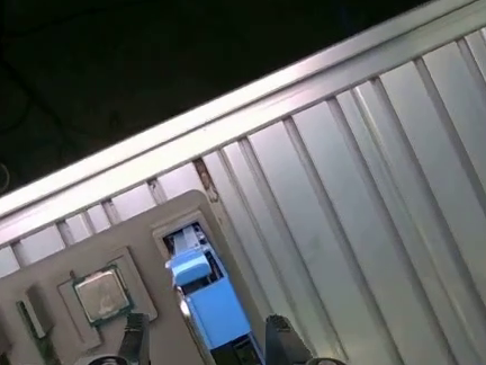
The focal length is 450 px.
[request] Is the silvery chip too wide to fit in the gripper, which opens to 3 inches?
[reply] no
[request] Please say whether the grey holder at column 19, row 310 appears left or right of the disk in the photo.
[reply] left
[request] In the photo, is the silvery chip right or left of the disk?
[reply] left
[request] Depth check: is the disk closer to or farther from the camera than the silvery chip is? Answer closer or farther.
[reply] closer
